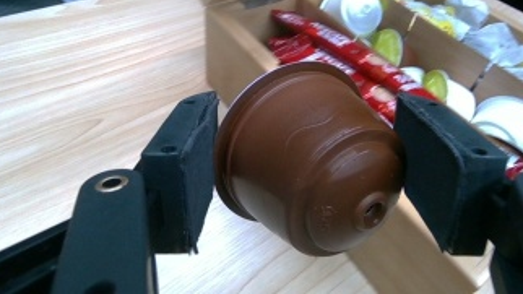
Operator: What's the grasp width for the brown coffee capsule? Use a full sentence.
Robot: The breadth of the brown coffee capsule is about 4.1 centimeters.
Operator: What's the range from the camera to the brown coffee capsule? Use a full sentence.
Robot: The estimated depth of the brown coffee capsule from the camera is 6.9 centimeters.
